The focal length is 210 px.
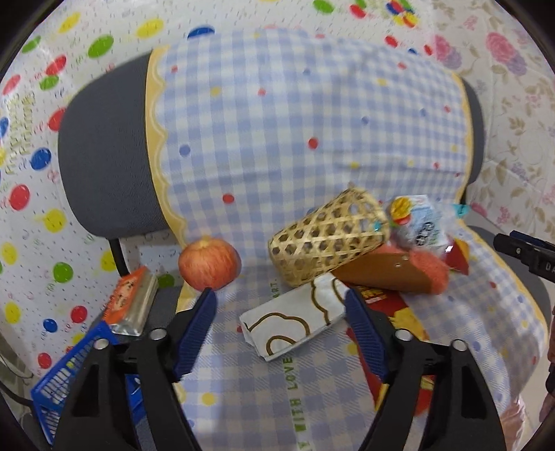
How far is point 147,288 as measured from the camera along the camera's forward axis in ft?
0.869

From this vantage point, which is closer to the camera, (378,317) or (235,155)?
(378,317)

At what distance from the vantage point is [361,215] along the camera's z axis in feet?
0.758

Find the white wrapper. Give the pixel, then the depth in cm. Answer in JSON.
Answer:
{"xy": [295, 323], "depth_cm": 21.0}

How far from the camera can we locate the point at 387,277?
23.0 centimetres

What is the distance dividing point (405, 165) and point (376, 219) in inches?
5.83

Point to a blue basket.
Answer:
(69, 375)

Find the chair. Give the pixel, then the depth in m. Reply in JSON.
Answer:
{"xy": [104, 156], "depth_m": 0.205}

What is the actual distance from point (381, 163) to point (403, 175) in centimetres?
5.5

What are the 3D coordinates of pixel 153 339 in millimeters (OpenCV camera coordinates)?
(-50, 40, 66)

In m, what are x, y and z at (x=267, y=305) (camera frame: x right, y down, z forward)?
(-0.014, 0.082, 0.243)

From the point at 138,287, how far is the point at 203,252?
11.7cm

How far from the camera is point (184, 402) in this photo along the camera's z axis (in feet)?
0.501

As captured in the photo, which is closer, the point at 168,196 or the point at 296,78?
the point at 296,78

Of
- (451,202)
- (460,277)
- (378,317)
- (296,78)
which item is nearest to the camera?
(378,317)

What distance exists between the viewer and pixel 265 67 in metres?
0.201

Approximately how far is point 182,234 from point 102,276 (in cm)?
24.6

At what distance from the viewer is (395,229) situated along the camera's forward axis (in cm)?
29.6

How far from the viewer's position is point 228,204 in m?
0.271

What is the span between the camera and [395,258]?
241 mm
